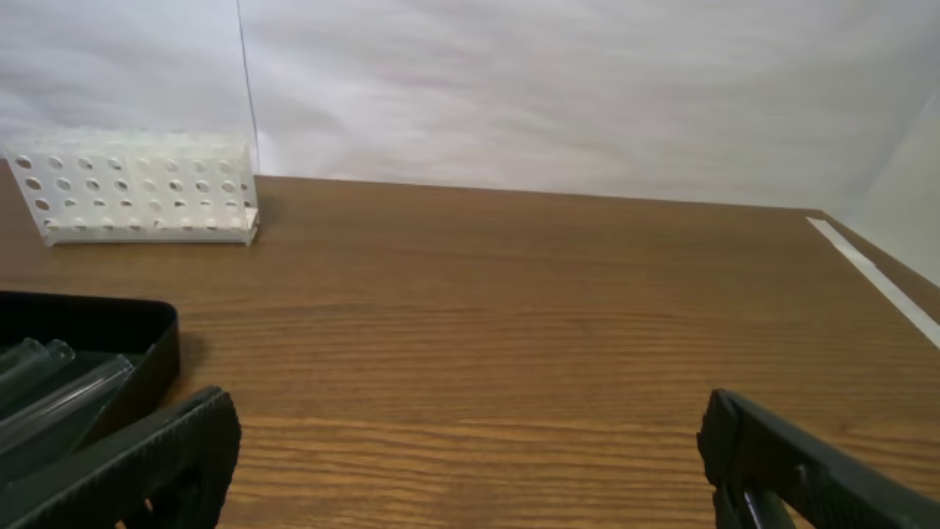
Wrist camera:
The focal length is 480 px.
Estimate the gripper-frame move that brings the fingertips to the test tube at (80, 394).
Left 249mm; down 139mm; forward 151mm.
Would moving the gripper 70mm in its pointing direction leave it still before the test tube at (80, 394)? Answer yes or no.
Yes.
